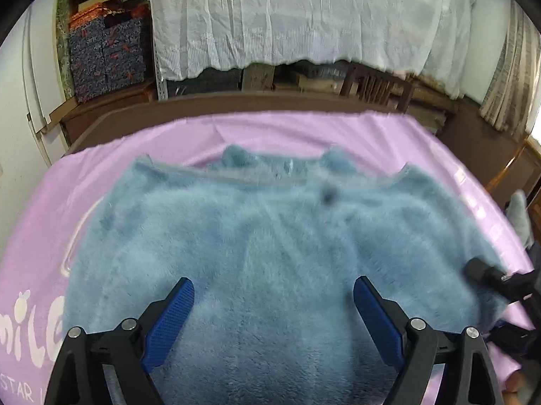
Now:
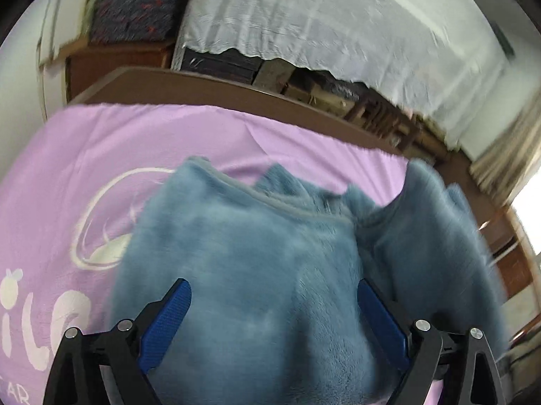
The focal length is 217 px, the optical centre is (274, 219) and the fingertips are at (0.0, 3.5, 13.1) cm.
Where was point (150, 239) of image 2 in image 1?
[97, 232]
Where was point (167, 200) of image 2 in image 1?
[112, 197]
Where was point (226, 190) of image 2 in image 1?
[167, 177]
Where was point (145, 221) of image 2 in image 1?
[92, 219]
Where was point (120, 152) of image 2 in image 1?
[100, 180]
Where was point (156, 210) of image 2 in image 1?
[103, 208]
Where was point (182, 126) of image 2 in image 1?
[152, 144]
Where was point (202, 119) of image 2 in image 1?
[173, 133]
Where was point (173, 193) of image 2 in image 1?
[117, 191]
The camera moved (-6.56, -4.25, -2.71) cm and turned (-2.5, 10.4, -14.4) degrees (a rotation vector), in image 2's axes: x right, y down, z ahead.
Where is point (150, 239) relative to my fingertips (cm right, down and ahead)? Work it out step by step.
Same point in image 1: (97, 232)
Lens distortion: too large to triangulate
Depth by eye ≈ 12.7 cm
Right of the camera ≈ -8.2 cm
Down from the camera ≈ 1.3 cm
Offset = (right, down, depth) - fingertips = (-8.2, 1.3, 12.7) - (0.0, 3.5, 13.1) = (-8.2, -2.2, -0.4) cm
Between the fingers? no
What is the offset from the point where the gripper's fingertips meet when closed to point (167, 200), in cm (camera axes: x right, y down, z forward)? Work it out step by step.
Same point in image 1: (112, 197)
Lens distortion: too large to triangulate
Depth by eye ≈ 14.7 cm
Right of the camera ≈ -8.0 cm
Down from the camera ≈ -1.4 cm
Offset = (right, down, depth) - fingertips = (-8.0, -1.4, 14.7) - (0.0, 3.5, 13.1) = (-8.0, -4.9, 1.6) cm
Between the fingers? no
